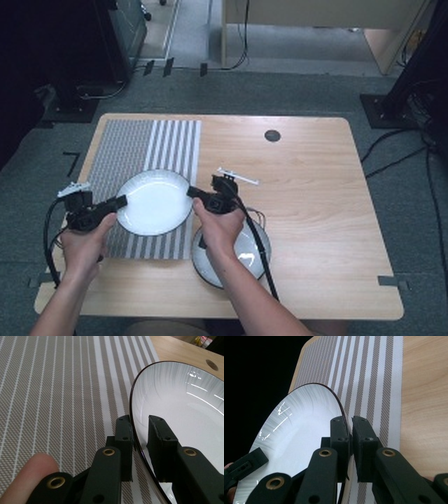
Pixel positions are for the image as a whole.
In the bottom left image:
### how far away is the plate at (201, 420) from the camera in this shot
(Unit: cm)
16.9

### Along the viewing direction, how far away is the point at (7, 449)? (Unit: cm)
15.0

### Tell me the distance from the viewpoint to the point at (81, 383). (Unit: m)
0.221

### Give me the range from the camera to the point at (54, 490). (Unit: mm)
52

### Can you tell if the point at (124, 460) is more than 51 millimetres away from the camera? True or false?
true

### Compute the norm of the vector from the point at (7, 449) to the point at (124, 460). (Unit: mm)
126

